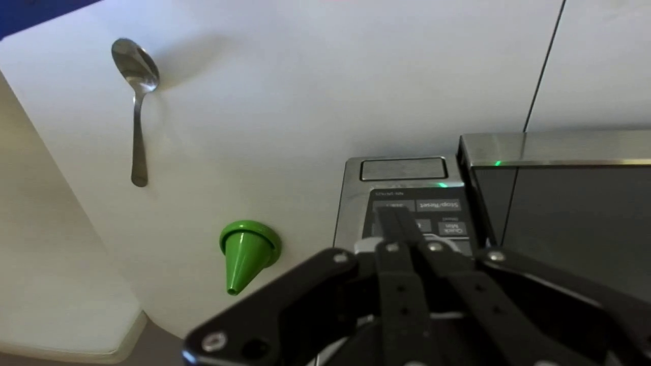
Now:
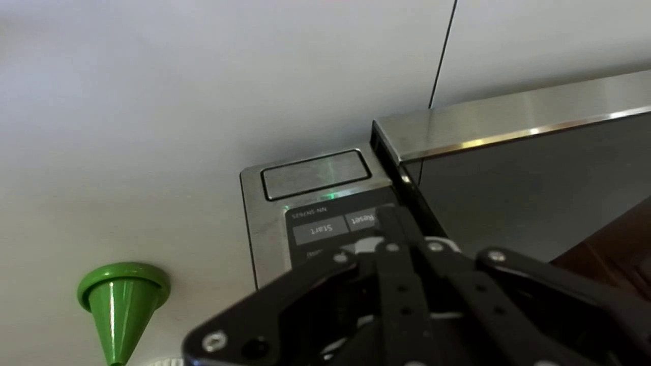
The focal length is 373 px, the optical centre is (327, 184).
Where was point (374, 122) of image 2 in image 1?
[461, 136]
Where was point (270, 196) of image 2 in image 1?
[363, 178]
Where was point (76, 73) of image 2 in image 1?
[256, 75]
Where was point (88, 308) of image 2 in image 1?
[224, 249]
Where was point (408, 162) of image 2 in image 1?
[478, 168]
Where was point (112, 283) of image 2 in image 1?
[242, 234]
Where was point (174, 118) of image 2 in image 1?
[309, 114]
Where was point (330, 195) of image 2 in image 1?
[409, 185]
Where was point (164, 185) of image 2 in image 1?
[292, 164]
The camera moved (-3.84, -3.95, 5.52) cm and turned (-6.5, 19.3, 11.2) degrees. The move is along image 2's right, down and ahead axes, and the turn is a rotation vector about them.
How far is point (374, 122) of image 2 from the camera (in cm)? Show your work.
In image 1: (461, 136)
Lens distortion: small
With the camera's turn undone = (461, 136) rotated by (6.5, -19.3, -11.2) degrees = (317, 83)
Shift in x = 317 - 374 = -57 px
Pixels from centre = 317 - 327 = -10 px
Depth = (focal length × move right - pixels from centre × move ahead) / shift = (373 × (-3.84) - (-10) × 5.52) / (-57) = (-1432.32 - (-55.2)) / (-57) = -1377.12 / (-57) = 24.2 cm
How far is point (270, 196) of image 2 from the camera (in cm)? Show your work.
In image 1: (363, 178)
Lens distortion: small
With the camera's turn undone = (363, 178) rotated by (6.5, -19.3, -11.2) degrees = (230, 140)
Shift in y = 140 - 196 = -56 px
Pixels from centre = 140 - 184 = -44 px
Depth = (focal length × move down - pixels from centre × move ahead) / shift = (373 × (-3.95) - (-44) × 5.52) / (-56) = (-1473.35 - (-242.88)) / (-56) = -1230.47 / (-56) = 22.0 cm
